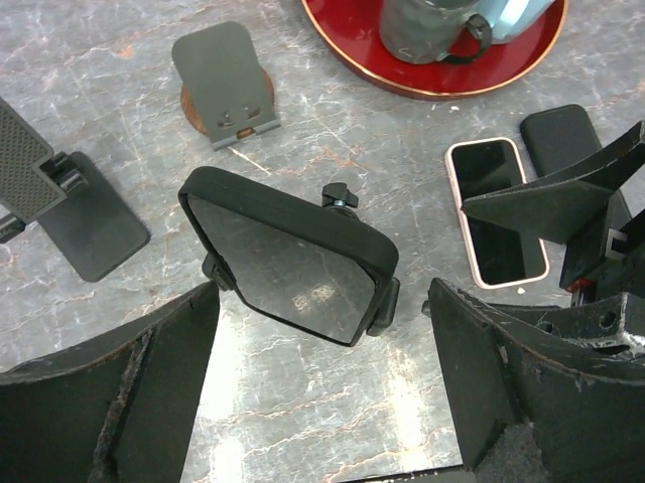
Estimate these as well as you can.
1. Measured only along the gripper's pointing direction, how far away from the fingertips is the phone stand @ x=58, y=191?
approx. 13.5 centimetres
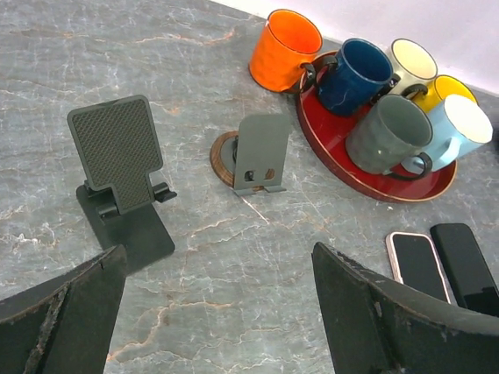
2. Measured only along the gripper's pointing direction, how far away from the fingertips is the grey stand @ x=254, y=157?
approx. 23.3 centimetres
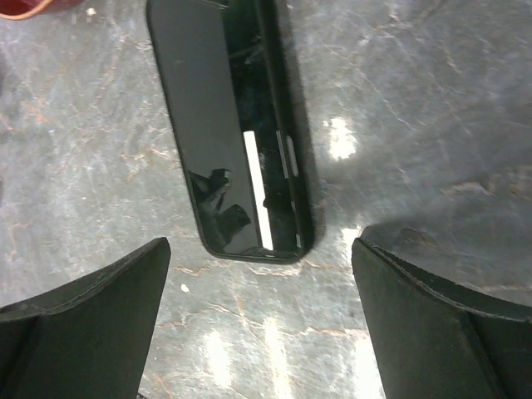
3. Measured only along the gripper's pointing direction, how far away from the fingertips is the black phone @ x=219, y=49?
approx. 7.2 centimetres
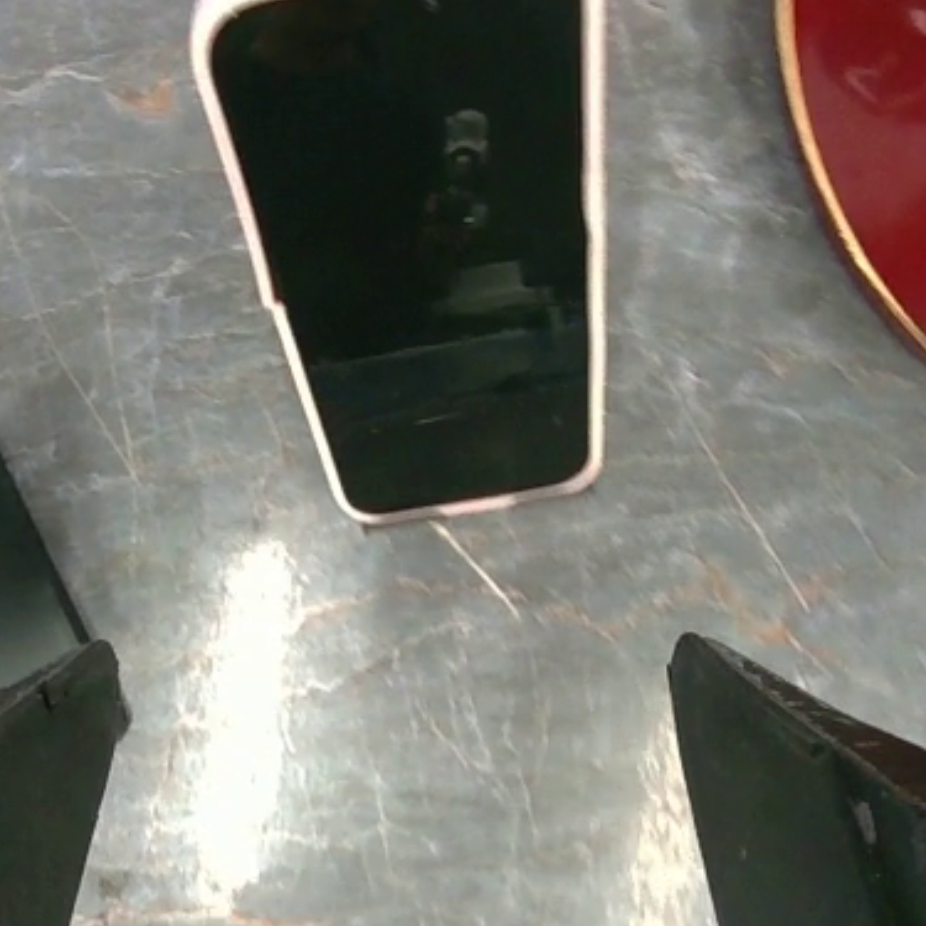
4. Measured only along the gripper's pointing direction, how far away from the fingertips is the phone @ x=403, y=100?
approx. 10.2 centimetres
